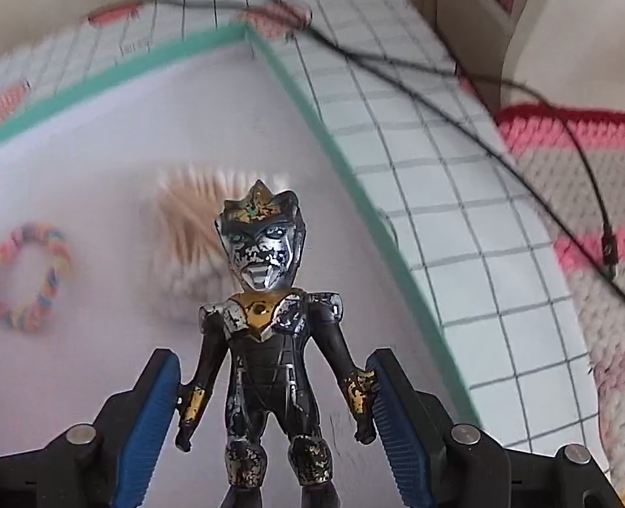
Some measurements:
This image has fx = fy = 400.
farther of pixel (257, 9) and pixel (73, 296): pixel (257, 9)
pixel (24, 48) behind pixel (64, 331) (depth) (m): 0.141
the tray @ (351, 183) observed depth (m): 0.175
